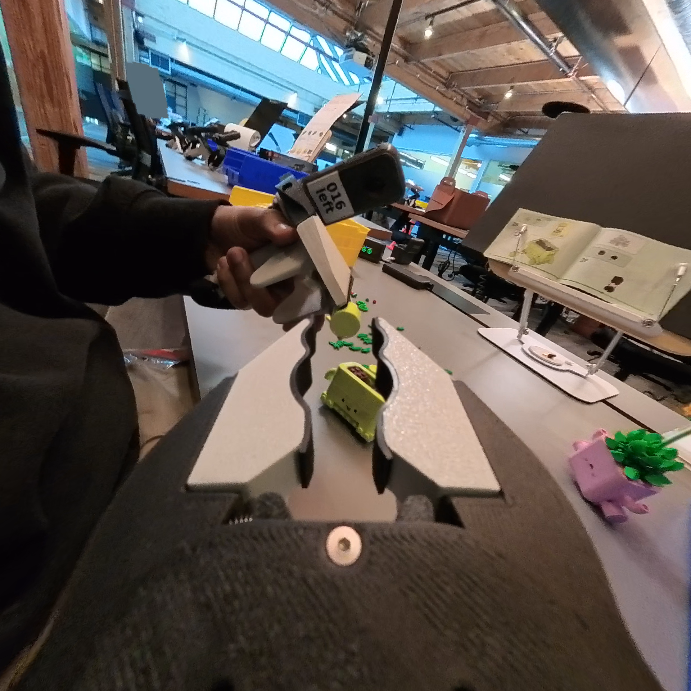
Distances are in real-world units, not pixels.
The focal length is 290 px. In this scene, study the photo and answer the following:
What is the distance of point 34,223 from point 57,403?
0.490 feet

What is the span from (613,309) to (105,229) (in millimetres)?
610

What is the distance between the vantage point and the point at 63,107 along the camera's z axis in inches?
51.93

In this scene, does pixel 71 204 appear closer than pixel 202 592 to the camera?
No

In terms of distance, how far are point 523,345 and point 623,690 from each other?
65.2 cm

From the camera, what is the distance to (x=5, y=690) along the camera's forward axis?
0.397 ft

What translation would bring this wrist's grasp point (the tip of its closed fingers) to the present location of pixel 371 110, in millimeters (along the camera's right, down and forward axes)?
(147, -1293, 1462)

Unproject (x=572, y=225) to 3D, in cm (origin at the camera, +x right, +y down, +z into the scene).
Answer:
(37.2, -19.7, 47.7)

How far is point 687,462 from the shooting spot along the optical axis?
0.38m

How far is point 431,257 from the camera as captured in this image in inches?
108.50

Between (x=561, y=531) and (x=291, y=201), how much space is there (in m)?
0.20

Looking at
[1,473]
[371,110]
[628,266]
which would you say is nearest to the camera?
[1,473]

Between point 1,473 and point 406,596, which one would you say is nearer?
point 406,596

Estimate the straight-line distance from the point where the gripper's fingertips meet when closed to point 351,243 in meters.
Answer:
0.60

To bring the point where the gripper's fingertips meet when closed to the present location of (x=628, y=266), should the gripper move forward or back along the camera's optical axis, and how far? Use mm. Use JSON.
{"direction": "forward", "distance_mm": 263}

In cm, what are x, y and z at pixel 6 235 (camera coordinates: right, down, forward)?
(-21.3, -6.9, 18.2)

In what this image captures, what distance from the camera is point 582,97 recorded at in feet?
16.39

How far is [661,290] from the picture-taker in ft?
1.27

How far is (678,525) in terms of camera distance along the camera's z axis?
0.914 feet

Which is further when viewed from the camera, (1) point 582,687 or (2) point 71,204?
(2) point 71,204

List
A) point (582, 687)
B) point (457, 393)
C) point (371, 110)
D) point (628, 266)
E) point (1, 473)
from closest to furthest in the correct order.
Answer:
point (582, 687), point (457, 393), point (1, 473), point (628, 266), point (371, 110)

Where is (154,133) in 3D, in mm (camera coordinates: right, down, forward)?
(-1350, -1500, 2054)

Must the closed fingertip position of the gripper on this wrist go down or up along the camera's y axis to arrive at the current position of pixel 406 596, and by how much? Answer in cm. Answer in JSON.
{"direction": "down", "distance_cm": 5.3}

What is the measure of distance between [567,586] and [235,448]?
0.228ft

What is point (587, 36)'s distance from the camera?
2806 millimetres

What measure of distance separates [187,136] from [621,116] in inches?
64.97

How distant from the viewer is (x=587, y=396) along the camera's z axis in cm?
46.7
